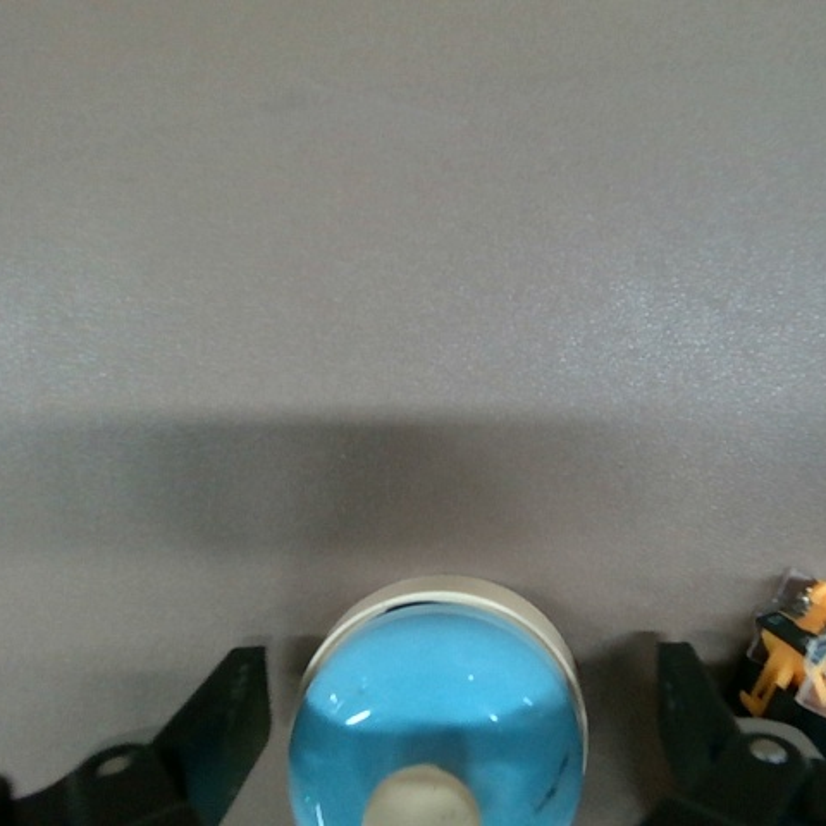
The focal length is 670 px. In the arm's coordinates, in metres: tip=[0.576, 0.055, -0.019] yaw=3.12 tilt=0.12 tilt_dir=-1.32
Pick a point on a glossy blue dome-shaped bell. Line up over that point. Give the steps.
Glossy blue dome-shaped bell: pixel (439, 715)
Where the gripper would land: (462, 658)
Error right in the picture: about 0.000 m
Error up in the picture: about 0.006 m, after correcting for the viewing angle (in raw pixels, the point is below the landing spot)
Picture right, in the arm's axes = (cos(yaw), sin(yaw)) = (cos(3.12), sin(3.12)) = (-1.000, 0.022)
Picture up, in the arm's axes = (-sin(yaw), cos(yaw)) = (-0.022, -1.000)
Move = error right * picture right + error up * picture up = 0.000 * (-1.000, 0.022) + 0.006 * (-0.022, -1.000) = (0.000, -0.006) m
Goal = tip + move = (0.576, 0.055) + (0.000, -0.006) = (0.576, 0.049) m
Distance to move = sqrt(0.000^2 + (-0.006)^2) = 0.006 m
Already lined up (within 0.02 m)? 0.006 < 0.02, so yes
